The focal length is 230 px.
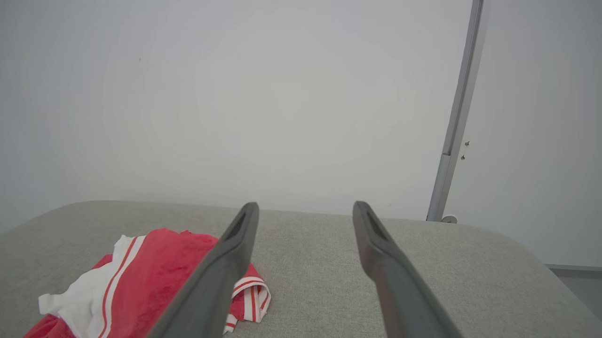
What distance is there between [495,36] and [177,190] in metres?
0.926

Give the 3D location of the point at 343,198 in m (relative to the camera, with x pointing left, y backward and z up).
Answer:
(-0.120, -0.654, -0.084)

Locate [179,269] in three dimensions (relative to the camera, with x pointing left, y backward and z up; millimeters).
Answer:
(132, -256, -111)

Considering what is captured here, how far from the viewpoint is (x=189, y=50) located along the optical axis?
0.560m

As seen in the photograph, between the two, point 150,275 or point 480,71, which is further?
point 480,71

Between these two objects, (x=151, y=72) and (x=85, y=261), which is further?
(x=151, y=72)

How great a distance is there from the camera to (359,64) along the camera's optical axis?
533 millimetres

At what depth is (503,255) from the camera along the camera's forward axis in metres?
0.384

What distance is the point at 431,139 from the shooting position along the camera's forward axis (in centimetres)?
57.3

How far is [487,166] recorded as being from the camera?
640 millimetres

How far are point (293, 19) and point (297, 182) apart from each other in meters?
0.397

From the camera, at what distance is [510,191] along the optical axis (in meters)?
0.658

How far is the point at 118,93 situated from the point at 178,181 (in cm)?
28.1

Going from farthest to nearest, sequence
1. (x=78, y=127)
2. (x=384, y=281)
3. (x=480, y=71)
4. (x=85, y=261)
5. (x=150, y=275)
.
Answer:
(x=78, y=127), (x=480, y=71), (x=85, y=261), (x=150, y=275), (x=384, y=281)

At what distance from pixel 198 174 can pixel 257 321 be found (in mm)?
494

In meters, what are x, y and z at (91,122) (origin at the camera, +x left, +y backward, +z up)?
(0.595, -0.650, 0.133)

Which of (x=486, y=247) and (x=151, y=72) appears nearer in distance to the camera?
(x=486, y=247)

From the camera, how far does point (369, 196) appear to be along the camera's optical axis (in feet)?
2.107

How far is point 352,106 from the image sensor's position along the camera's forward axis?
1.858 ft

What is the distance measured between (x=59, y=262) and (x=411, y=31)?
79.6 cm

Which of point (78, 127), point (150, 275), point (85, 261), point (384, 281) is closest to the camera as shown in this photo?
point (384, 281)

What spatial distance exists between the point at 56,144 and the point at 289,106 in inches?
28.80

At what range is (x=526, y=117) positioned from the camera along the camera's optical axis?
588 millimetres
